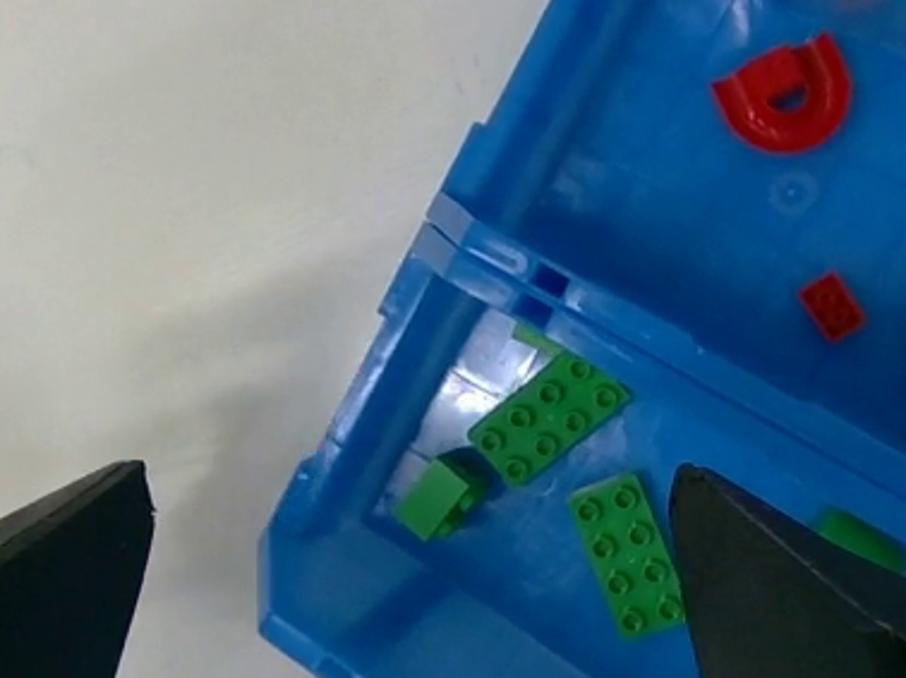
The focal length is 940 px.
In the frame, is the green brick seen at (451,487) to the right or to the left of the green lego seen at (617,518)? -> left
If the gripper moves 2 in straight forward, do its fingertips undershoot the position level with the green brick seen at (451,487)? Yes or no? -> yes
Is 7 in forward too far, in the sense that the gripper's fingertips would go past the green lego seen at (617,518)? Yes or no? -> yes
